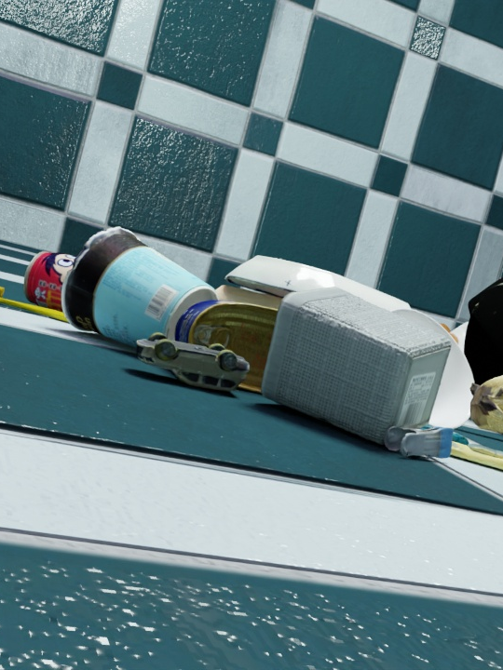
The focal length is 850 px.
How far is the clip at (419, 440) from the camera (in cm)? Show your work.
Edge pixels: (384, 442), (452, 442)
Physical size ≈ 5.0 cm
Apparent size = 452 − 384 = 68 px
Distance from the camera = focal length × physical size ÷ apparent size = 850 × 5.0 ÷ 68 = 62.5 cm
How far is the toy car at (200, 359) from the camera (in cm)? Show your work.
Edge pixels: (136, 349), (250, 370)
Physical size ≈ 9.2 cm
Apparent size = √((250 − 136)² + (370 − 349)²) = 116 px
Distance from the camera = focal length × physical size ÷ apparent size = 850 × 9.2 ÷ 116 = 67.4 cm
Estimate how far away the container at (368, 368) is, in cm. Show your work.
Edge pixels: (272, 333), (438, 392)
Physical size ≈ 13.8 cm
Apparent size = √((438 − 272)² + (392 − 333)²) = 176 px
Distance from the camera = focal length × physical size ÷ apparent size = 850 × 13.8 ÷ 176 = 66.6 cm
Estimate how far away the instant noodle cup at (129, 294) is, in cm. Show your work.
Edge pixels: (73, 263), (185, 339)
Physical size ≈ 12.9 cm
Apparent size = √((185 − 73)² + (339 − 263)²) = 135 px
Distance from the camera = focal length × physical size ÷ apparent size = 850 × 12.9 ÷ 135 = 81.2 cm
